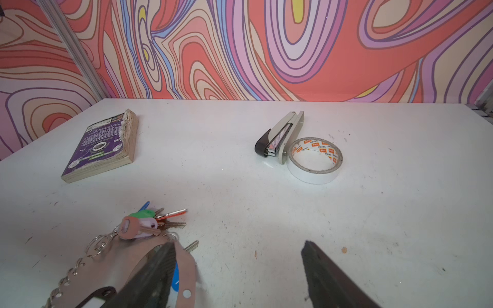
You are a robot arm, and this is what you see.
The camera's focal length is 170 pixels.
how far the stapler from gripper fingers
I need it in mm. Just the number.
287

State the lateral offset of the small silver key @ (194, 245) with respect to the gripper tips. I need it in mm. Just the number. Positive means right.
-57

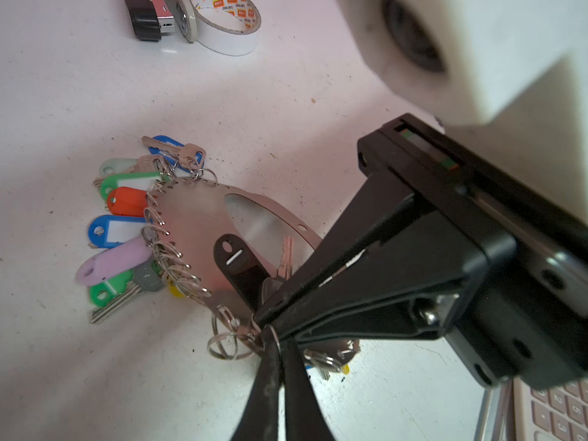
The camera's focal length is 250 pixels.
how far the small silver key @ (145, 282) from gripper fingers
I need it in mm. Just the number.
121

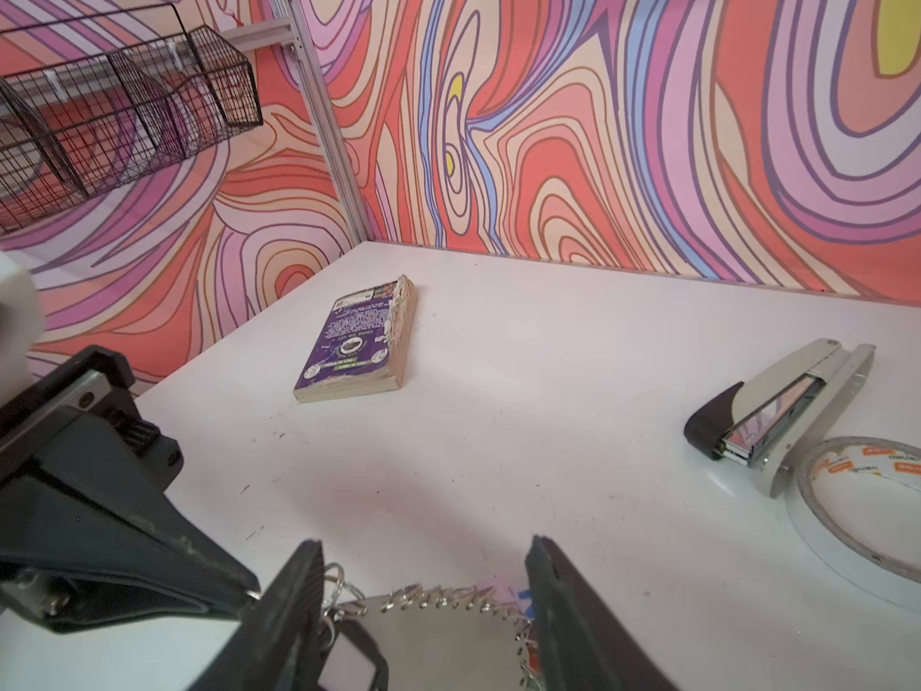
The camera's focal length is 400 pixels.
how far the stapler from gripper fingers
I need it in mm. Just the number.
314

